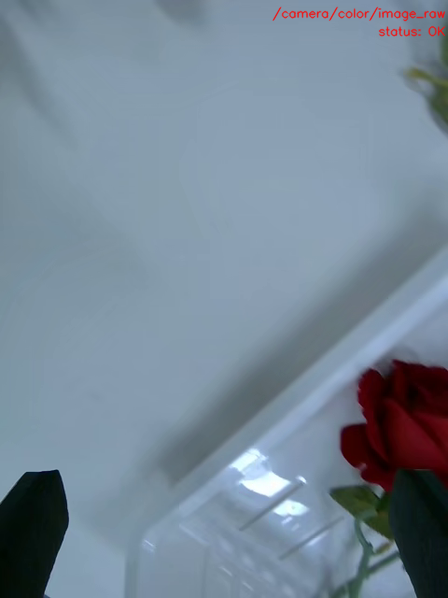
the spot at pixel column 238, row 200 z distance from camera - 23 cm
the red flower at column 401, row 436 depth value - 20 cm
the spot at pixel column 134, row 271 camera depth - 25 cm
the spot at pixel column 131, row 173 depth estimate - 23 cm
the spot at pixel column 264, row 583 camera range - 32 cm
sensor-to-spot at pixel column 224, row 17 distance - 20 cm
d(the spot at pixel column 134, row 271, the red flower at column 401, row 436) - 19 cm
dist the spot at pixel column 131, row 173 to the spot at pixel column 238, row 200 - 7 cm
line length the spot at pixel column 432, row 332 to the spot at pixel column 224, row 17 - 22 cm
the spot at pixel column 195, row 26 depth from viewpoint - 20 cm
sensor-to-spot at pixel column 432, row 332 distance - 23 cm
